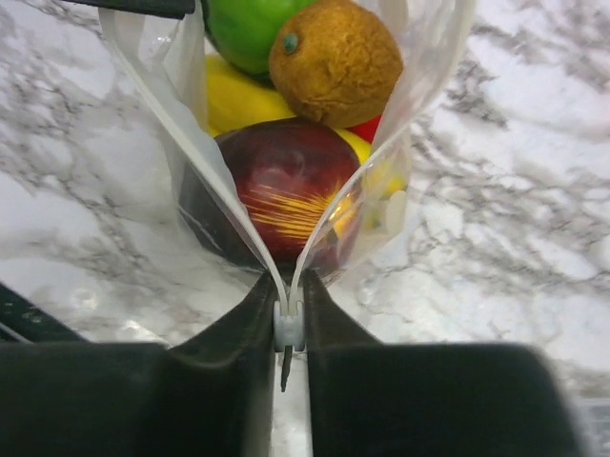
Query: Which is nearer to the camera, would you say: the spot at pixel [266, 305] or the spot at pixel [228, 30]?
Result: It looks like the spot at pixel [266, 305] is nearer.
Query: How much further from the camera does the spot at pixel [62, 170] appear to be than the spot at pixel [335, 333]?
Result: 237 millimeters behind.
Query: Tell me how far into the scene the spot at pixel [566, 122] sits, measured from the camera.
Result: I'd say 383 millimeters.
